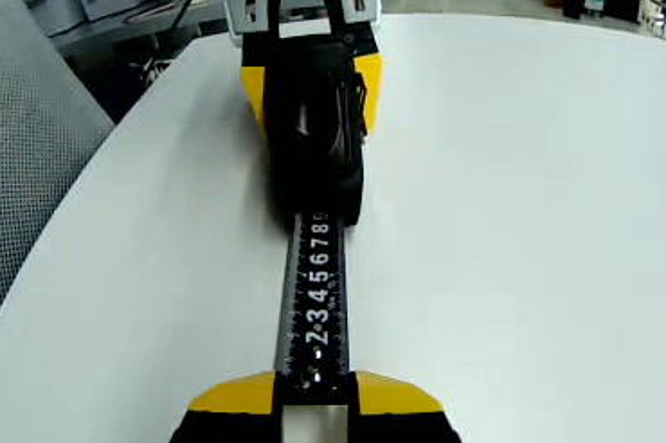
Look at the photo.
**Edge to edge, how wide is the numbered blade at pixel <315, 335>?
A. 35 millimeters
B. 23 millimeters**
B

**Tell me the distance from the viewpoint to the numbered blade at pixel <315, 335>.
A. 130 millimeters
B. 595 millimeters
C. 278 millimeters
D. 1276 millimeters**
A

